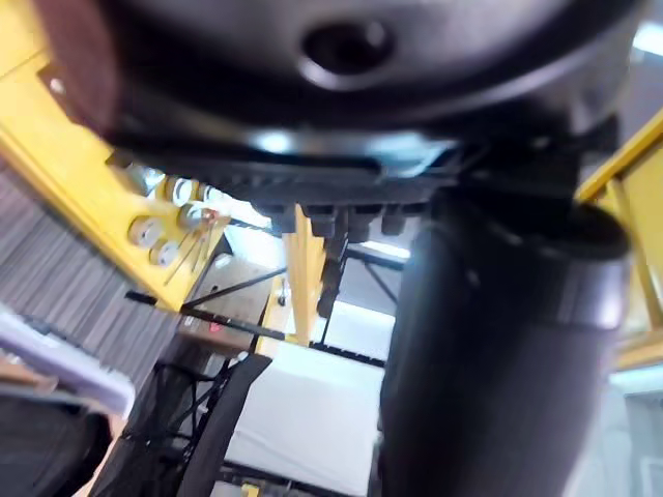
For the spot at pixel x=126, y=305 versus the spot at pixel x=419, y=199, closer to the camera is the spot at pixel x=419, y=199.
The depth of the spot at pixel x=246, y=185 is 6.2 cm.
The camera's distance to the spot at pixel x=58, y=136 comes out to 61.6 cm.
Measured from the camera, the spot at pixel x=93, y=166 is 71.3 cm away.
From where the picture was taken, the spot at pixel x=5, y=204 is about 75.3 cm away.
